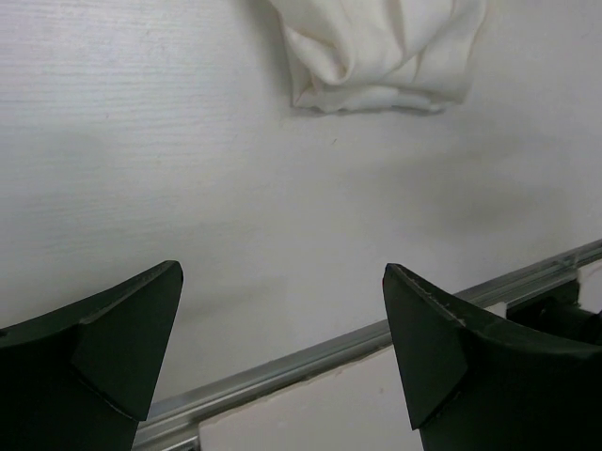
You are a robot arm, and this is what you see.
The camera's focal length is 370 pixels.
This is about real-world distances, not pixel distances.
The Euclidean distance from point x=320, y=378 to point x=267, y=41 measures eleven inches.
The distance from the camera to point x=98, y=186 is nine inches.
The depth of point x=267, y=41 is eleven inches.
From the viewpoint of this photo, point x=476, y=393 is three inches away.
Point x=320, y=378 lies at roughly fourteen inches from the camera.
